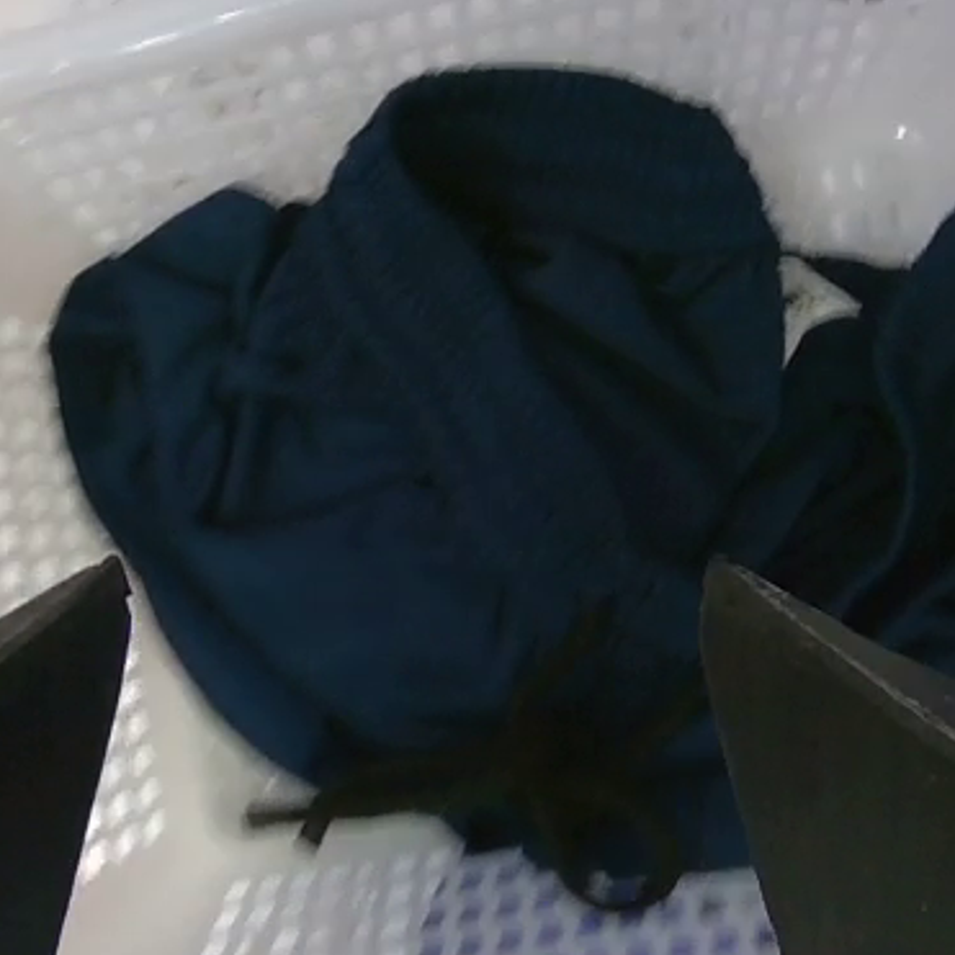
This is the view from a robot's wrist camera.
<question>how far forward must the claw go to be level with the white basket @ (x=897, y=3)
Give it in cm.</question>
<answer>19.2 centimetres</answer>
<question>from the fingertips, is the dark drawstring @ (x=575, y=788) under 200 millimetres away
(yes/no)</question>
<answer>Yes</answer>
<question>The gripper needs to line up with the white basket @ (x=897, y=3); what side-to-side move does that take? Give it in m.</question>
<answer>Right 0.134 metres</answer>
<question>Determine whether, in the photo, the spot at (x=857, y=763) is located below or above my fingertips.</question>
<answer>Below</answer>
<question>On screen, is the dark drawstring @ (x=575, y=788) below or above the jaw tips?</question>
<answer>Below</answer>
